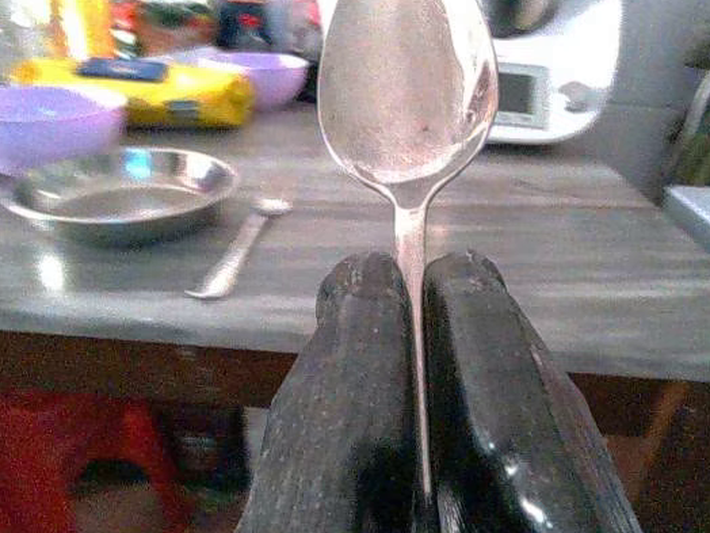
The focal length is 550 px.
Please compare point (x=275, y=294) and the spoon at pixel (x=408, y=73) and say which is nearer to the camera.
The spoon at pixel (x=408, y=73)
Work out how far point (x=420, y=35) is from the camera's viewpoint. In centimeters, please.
12.4 cm
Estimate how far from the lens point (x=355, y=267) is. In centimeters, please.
8.9 cm
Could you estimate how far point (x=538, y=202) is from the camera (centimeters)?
48.3 cm
